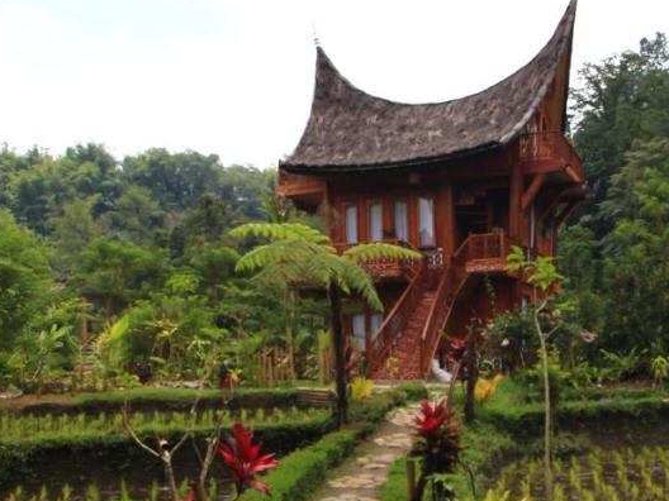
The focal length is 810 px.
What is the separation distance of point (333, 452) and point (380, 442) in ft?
4.09

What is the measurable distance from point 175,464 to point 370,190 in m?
11.2

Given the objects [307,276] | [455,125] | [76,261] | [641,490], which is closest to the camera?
[641,490]

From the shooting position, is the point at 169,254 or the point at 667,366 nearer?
the point at 667,366

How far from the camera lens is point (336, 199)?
20.0 meters

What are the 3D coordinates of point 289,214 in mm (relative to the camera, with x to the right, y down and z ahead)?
(-1463, -1159, 28960)

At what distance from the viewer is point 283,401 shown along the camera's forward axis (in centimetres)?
1279

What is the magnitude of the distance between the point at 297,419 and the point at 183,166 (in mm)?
61909

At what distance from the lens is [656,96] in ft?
110

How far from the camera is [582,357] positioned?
1499 centimetres

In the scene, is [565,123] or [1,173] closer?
[565,123]

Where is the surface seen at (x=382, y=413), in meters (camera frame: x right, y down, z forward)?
(0.64, 2.18, 10.68)

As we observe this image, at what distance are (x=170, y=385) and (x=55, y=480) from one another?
6642 mm

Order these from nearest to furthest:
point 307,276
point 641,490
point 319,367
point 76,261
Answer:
point 641,490, point 307,276, point 319,367, point 76,261

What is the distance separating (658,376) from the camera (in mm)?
13656

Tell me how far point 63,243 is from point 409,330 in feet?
110

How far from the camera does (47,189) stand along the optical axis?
6114 centimetres

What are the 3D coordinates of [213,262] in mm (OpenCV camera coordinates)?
(-3709, 465, 26329)

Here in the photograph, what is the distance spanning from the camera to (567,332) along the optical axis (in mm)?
13713

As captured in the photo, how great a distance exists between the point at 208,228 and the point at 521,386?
22259mm

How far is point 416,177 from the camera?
744 inches

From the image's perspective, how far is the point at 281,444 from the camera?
32.4 ft
